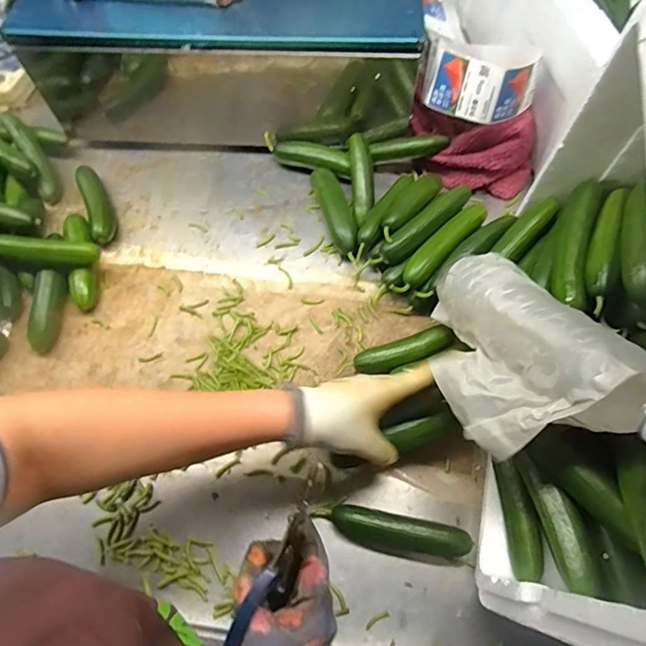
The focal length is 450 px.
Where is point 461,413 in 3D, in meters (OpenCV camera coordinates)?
(0.113, 0.074, 0.368)

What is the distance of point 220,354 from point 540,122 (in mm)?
497

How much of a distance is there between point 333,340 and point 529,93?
365 mm

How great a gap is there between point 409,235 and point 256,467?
0.31 meters

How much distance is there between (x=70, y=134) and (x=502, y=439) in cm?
69.2

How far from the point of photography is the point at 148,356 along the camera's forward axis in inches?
20.43

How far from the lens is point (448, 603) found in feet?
1.34

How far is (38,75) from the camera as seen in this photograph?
0.68 metres

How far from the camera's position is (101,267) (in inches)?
22.42

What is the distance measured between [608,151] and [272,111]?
1.548 feet

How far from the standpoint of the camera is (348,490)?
0.45 metres

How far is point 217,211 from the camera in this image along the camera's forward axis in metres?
0.61

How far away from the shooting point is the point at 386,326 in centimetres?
53.1

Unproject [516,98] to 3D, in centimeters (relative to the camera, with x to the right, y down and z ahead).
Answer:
(22.0, -25.6, 51.2)

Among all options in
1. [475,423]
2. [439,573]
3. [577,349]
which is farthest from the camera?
[439,573]

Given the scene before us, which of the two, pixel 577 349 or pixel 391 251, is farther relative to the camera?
pixel 391 251

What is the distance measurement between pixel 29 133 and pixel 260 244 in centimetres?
36.3

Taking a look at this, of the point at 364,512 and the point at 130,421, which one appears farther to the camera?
the point at 364,512

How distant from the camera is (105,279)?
567 mm

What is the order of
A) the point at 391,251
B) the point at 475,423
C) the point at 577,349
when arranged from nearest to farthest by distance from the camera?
the point at 577,349, the point at 475,423, the point at 391,251

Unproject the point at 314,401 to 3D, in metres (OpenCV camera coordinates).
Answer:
(-0.007, 0.066, 0.379)

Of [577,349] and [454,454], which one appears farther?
[454,454]

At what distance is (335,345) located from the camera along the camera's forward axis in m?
0.52
